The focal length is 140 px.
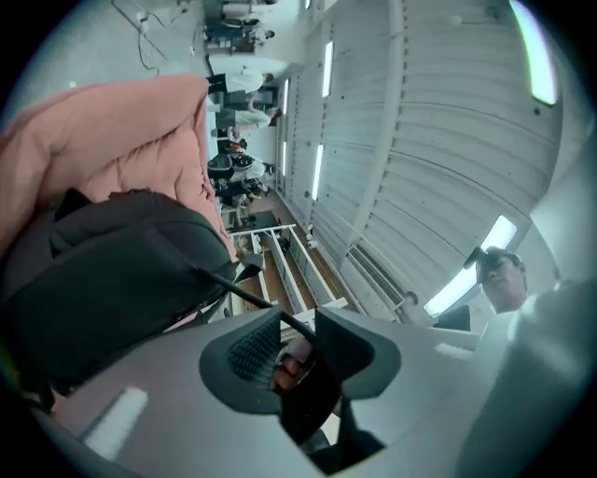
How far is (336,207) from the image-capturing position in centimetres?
316.8

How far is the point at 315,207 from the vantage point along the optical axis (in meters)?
4.08

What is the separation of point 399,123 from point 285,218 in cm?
378.1

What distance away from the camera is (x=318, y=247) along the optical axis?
3.59 metres

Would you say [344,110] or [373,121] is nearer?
[373,121]

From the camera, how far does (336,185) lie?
3.01 meters

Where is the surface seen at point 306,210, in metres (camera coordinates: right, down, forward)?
(0.304, -0.915, 4.582)

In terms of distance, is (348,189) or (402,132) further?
(348,189)

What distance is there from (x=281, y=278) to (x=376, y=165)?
100.93 inches

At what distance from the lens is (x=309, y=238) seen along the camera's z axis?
301.4 centimetres

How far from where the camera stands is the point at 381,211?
6.654 feet

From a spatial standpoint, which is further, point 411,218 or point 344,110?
point 344,110

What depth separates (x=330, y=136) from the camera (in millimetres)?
2766

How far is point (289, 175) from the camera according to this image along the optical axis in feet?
16.19

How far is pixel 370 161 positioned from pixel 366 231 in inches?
48.23

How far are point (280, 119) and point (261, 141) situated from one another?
105.7cm

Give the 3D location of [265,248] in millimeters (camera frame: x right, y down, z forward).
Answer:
(-769, 255, 3352)
